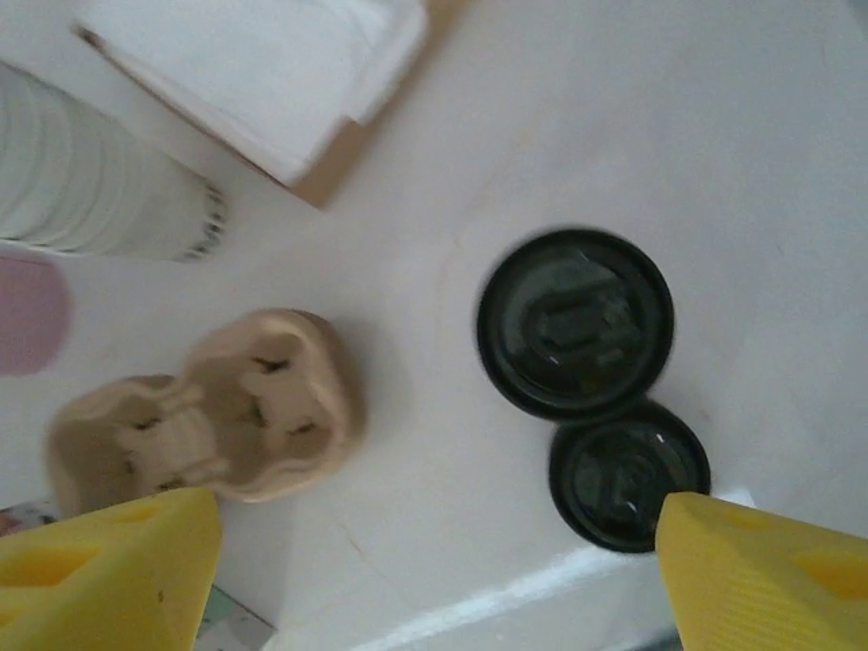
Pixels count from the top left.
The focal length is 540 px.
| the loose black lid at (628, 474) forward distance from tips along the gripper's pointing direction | 16.2 centimetres |
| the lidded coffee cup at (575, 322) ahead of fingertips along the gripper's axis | 13.8 centimetres |
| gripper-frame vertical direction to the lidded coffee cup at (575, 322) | down |
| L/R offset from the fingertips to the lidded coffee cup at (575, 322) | right: 6.0 centimetres |
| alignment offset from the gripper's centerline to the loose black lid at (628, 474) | right: 10.8 centimetres; down: 13.7 centimetres |
